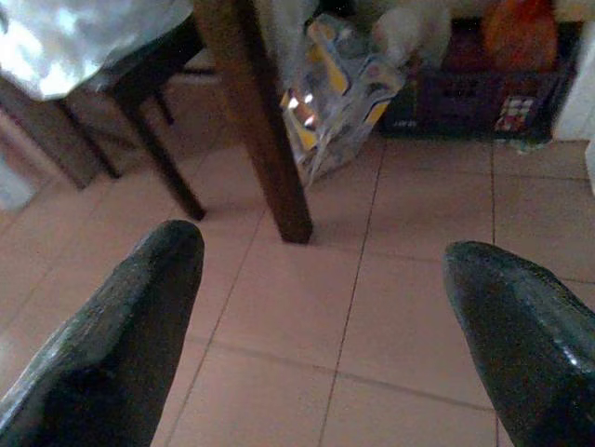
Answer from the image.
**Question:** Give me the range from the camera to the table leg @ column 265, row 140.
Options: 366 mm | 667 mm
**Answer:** 667 mm

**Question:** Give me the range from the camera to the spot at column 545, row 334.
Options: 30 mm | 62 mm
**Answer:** 62 mm

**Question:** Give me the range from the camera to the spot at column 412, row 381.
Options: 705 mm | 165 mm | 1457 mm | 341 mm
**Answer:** 705 mm

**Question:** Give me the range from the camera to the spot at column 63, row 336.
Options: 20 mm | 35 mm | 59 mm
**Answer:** 59 mm

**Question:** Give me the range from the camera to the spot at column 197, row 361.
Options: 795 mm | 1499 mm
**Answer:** 795 mm

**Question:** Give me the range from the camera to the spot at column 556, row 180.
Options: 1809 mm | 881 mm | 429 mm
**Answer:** 881 mm

